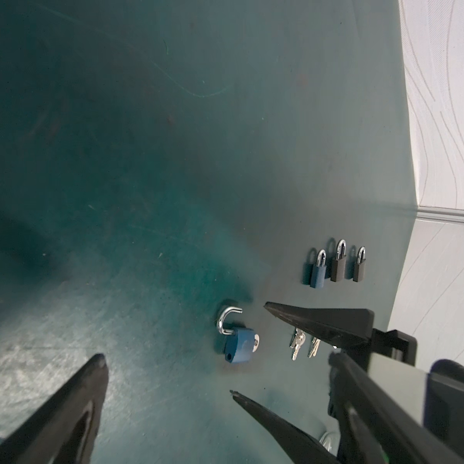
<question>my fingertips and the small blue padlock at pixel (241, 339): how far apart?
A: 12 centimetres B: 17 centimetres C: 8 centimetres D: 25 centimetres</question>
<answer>A: 12 centimetres</answer>
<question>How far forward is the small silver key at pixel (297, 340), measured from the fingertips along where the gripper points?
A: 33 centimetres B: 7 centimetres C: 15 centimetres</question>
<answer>C: 15 centimetres</answer>
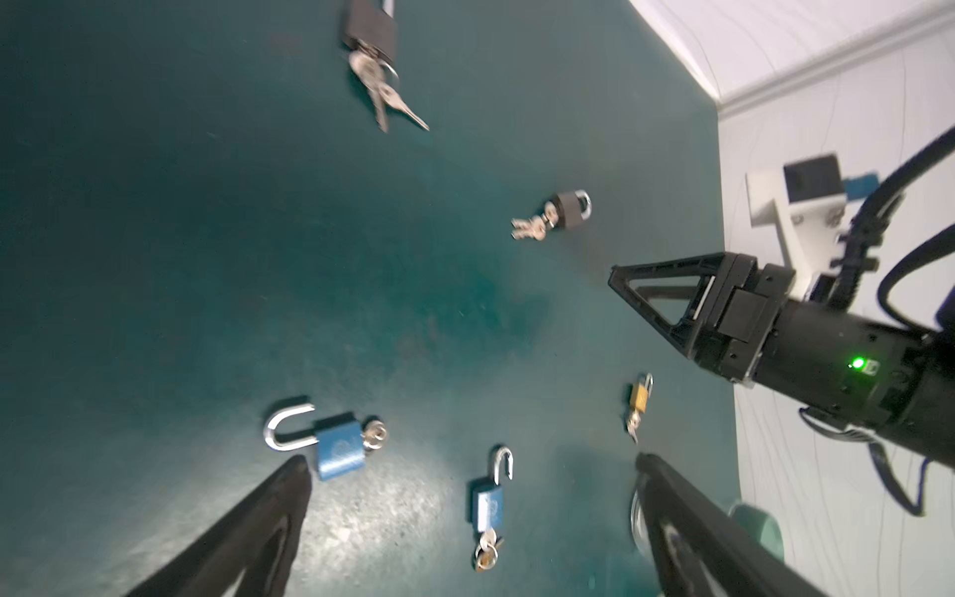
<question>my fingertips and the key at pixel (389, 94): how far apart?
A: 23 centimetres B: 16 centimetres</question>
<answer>A: 23 centimetres</answer>
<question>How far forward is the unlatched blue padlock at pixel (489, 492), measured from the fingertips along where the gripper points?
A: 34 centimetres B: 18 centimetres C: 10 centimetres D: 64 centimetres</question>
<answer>C: 10 centimetres</answer>
